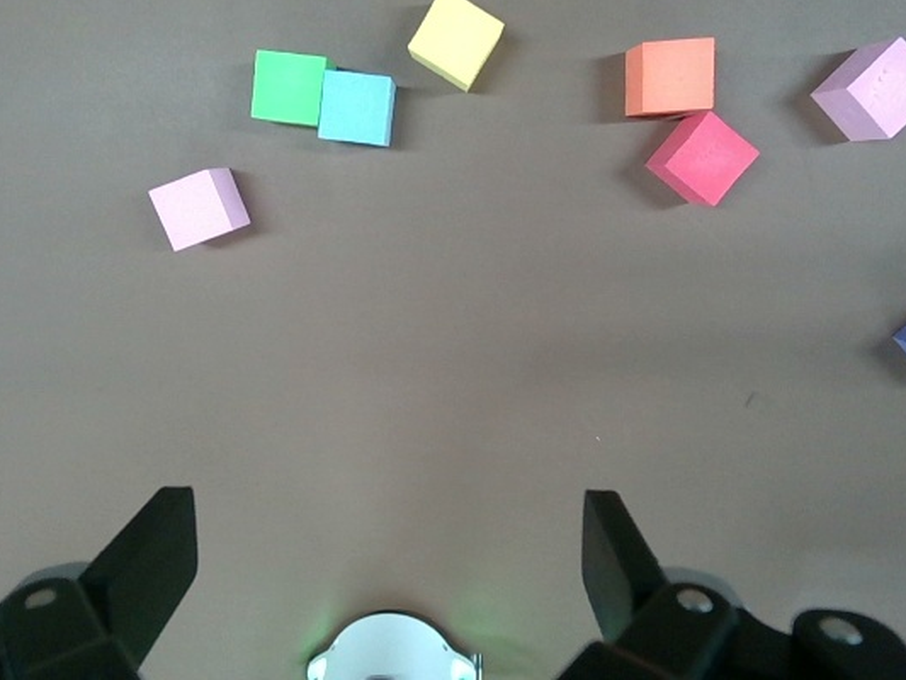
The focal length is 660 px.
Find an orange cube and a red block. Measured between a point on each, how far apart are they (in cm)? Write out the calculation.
Orange cube: pixel (668, 72), depth ≈ 57.0 cm
Red block: pixel (702, 157), depth ≈ 58.3 cm
Difference in the image plane ≈ 8.0 cm
Depth difference = 58.3 − 57.0 = 1.3 cm
Straight-line distance = √(difference in the image plane² + depth difference²) = √(8.0² + 1.3²) = 8.1 cm
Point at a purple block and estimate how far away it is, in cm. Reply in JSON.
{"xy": [884, 85], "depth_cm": 56.9}
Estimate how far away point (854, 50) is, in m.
0.620
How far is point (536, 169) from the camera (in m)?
0.648
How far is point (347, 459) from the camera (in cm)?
70.9
